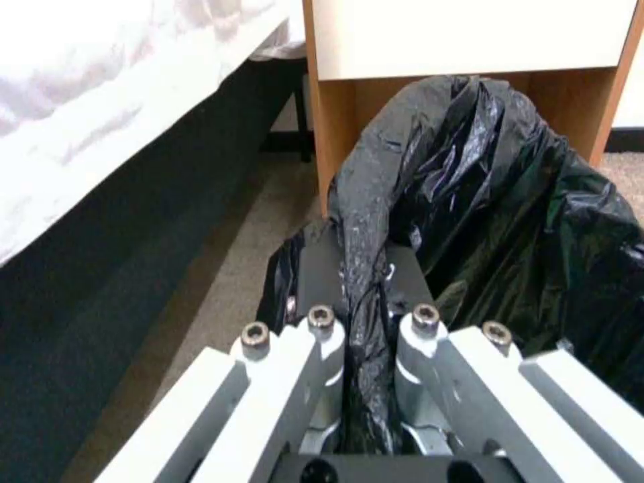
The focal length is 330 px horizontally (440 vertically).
Q: Which is at less depth: the point at x=406, y=170 or the point at x=176, y=58?
A: Pretty sure it's the point at x=406, y=170.
Q: Which is at less depth: the trash bin at x=510, y=221 or the point at x=392, y=155?
A: Pretty sure it's the point at x=392, y=155.
Q: Which is at less depth: the point at x=135, y=295 or the point at x=375, y=106?
A: Pretty sure it's the point at x=135, y=295.
Q: Which is at less depth: the point at x=19, y=135 or the point at x=333, y=431?
A: Pretty sure it's the point at x=333, y=431.
